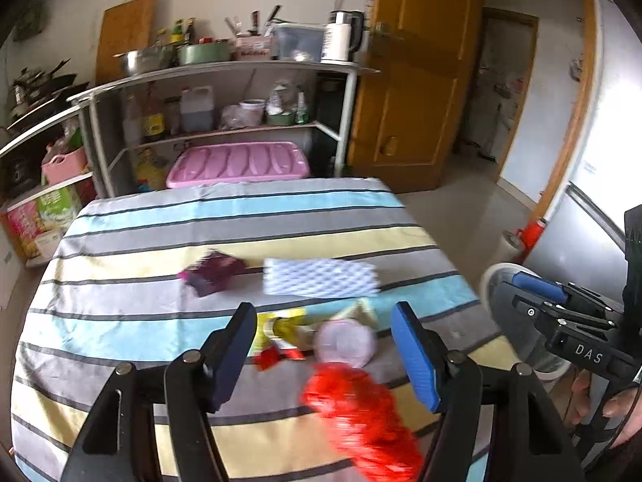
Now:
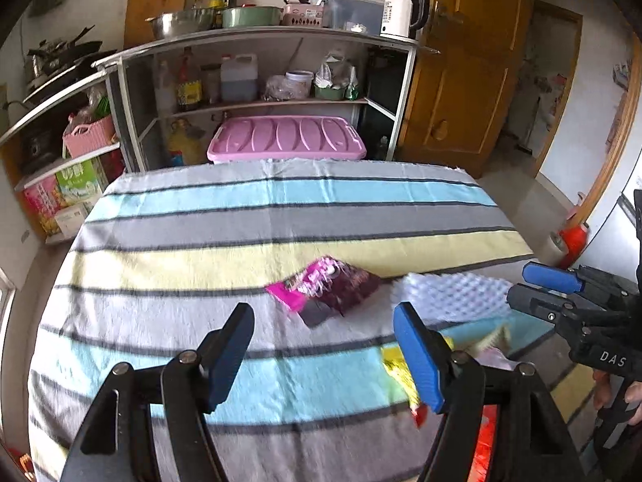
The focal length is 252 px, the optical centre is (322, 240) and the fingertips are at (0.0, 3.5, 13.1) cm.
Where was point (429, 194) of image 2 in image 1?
[328, 202]
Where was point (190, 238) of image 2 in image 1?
[136, 245]
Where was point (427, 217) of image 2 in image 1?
[318, 221]
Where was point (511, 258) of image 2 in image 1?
[403, 249]
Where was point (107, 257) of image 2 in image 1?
[80, 259]
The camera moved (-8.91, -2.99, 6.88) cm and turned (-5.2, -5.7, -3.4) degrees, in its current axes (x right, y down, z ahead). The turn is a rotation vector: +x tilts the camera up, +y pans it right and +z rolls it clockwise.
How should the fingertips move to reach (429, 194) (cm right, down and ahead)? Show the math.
Match in image 1: (328, 202)
Lens distortion: too large to triangulate
Estimated depth ~ 30.8 cm
Right of the camera ~ 14.2 cm
Down from the camera ~ -6.2 cm
Offset = (right, down, depth) - fingertips = (14.2, -6.2, 30.8) - (0.0, 3.5, 13.1) = (14.2, -9.7, 17.7) cm
Would closing now pinch that exact spot? no
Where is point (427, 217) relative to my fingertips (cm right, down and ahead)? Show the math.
Match in image 1: (318, 221)
Lens distortion: too large to triangulate
Estimated depth ~ 27.1 cm
Right of the camera ~ 12.1 cm
Down from the camera ~ -2.6 cm
Offset = (right, down, depth) - fingertips = (12.1, -2.6, 27.1) - (0.0, 3.5, 13.1) = (12.1, -6.1, 14.0) cm
Would closing now pinch that exact spot? no
